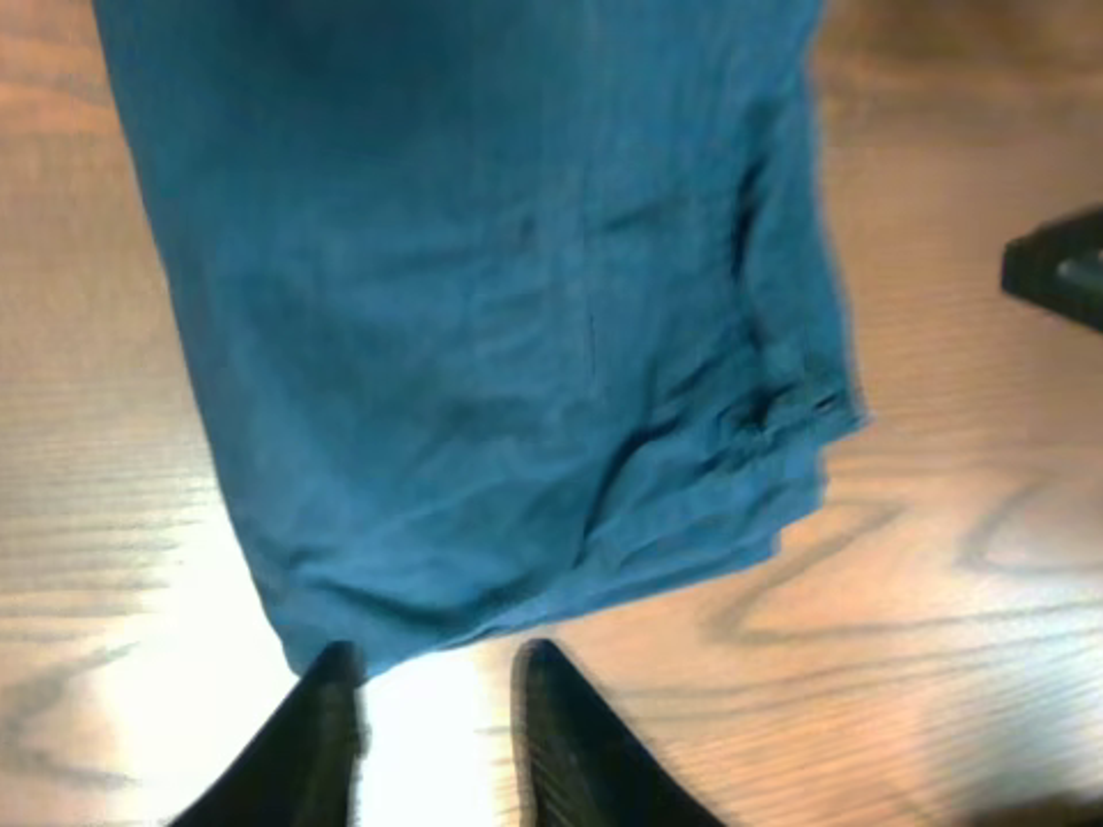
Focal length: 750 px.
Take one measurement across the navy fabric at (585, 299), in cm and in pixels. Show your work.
Physical span ~ 27.3 cm
Edge pixels: (183, 340), (833, 274)
Span in the image = sqrt((833 - 183)**2 + (340 - 274)**2) = 653 px
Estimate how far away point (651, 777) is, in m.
0.06
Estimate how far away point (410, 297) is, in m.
0.28
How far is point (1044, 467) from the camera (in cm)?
38.4
